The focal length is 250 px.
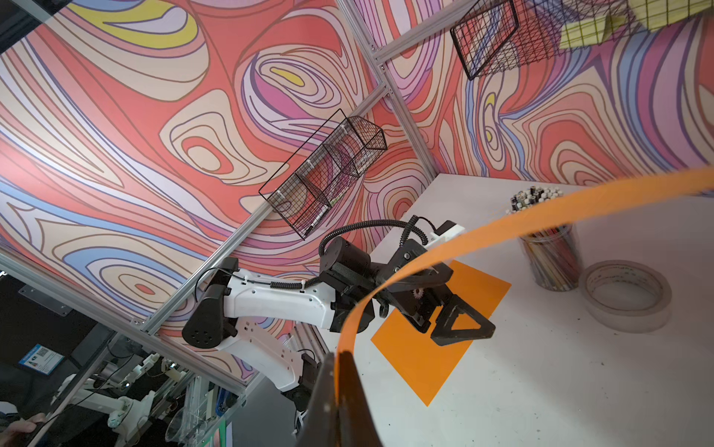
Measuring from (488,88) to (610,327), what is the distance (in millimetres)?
535

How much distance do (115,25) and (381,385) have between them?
3.125ft

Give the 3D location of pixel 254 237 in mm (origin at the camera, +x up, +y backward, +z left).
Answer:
(-41, -773, 280)

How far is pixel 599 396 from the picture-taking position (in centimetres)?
36.7

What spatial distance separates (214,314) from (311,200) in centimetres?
48.4

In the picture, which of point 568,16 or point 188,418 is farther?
point 188,418

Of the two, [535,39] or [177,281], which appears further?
[177,281]

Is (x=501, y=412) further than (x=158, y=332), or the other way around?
(x=158, y=332)

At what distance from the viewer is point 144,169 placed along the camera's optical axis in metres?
0.626

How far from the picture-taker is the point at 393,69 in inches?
32.25

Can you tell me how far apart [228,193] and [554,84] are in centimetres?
82.5

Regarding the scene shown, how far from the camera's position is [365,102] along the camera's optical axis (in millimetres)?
815

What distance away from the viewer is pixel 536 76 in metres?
0.539

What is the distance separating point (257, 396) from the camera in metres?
0.790

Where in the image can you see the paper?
(502, 224)

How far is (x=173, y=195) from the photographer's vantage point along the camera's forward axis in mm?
666

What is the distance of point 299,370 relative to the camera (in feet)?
1.730

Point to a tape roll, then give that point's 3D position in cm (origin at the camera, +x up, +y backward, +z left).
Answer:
(625, 298), at (-11.6, -41.3, -46.6)

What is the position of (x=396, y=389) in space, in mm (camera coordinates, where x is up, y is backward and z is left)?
(-340, -548, -113)
